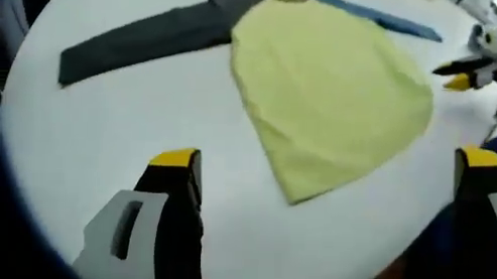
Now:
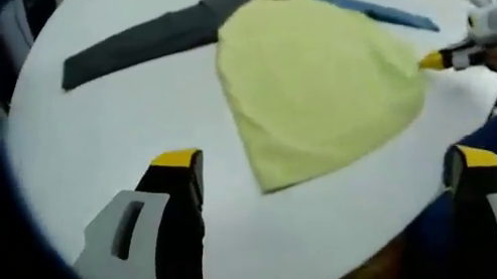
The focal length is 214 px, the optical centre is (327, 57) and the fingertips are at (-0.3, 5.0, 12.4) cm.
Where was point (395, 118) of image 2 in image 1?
[408, 128]
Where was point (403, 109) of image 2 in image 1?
[415, 120]
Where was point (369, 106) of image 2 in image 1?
[382, 115]
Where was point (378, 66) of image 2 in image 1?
[390, 76]
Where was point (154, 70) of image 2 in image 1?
[164, 68]
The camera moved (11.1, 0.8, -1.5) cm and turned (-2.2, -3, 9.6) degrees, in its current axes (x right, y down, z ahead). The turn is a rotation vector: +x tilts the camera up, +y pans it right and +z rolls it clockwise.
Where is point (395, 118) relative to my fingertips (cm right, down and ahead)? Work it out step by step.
In image 1: (408, 128)
Lens distortion: too large to triangulate
Depth ≈ 28.5 cm
Right of the camera ≈ 9.7 cm
Down from the camera ≈ 8.6 cm
Offset = (right, down, depth) − fingertips = (9.7, 8.6, 28.5) − (-0.3, 5.0, 12.4) = (10.0, 3.6, 16.1) cm
If I closed now, would that point be between the fingertips? no
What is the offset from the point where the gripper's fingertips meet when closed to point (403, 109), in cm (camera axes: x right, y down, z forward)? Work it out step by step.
In image 1: (415, 120)
Lens distortion: too large to triangulate
Depth ≈ 30.5 cm
Right of the camera ≈ 11.6 cm
Down from the camera ≈ 7.9 cm
Offset = (right, down, depth) − fingertips = (11.6, 7.9, 30.5) − (-0.3, 5.0, 12.4) = (11.9, 2.9, 18.1) cm
If I closed now, would that point be between the fingertips? no
